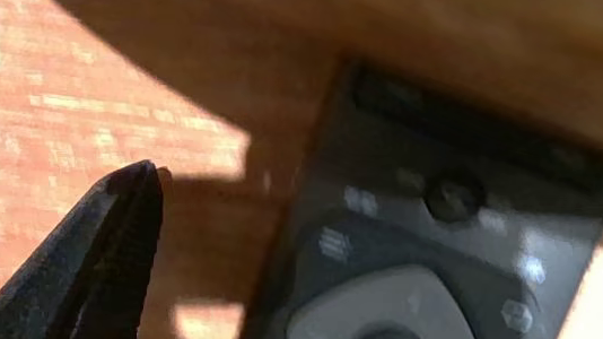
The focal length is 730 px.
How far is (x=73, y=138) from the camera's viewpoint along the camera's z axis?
15.6cm

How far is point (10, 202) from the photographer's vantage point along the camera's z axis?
15.8cm

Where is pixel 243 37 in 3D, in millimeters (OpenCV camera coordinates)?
(-12, -26, 149)

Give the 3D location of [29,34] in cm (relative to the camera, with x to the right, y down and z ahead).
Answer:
(-5.7, -2.8, 15.9)

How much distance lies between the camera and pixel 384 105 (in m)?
0.107

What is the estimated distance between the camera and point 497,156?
10.5 cm

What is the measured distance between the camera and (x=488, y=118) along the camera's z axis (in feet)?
0.347

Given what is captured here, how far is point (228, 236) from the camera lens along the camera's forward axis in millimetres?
149

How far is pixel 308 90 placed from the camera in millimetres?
147

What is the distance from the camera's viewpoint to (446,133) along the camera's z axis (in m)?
0.106

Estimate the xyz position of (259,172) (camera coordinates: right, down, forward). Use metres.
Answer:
(-0.008, 0.001, 0.148)

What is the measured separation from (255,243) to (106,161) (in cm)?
3.6

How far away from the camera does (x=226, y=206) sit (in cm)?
14.9
